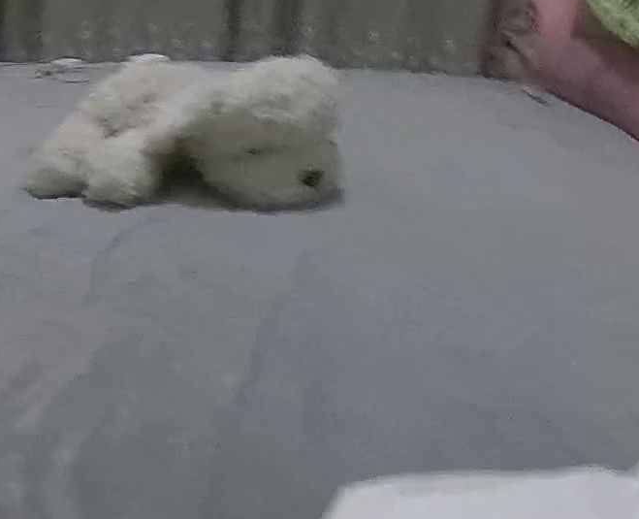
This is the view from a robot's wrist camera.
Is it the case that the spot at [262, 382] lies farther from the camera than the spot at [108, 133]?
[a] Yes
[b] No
b
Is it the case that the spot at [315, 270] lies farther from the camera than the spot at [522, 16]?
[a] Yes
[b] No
b
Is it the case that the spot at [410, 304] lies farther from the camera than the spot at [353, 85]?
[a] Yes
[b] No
b
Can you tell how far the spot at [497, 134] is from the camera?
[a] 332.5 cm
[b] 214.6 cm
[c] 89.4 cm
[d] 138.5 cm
c
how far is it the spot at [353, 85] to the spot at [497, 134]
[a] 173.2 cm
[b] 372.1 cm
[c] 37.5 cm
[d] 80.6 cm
c
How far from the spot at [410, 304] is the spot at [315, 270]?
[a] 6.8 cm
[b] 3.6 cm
a
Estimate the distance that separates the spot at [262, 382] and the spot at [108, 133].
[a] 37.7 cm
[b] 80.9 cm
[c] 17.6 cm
a
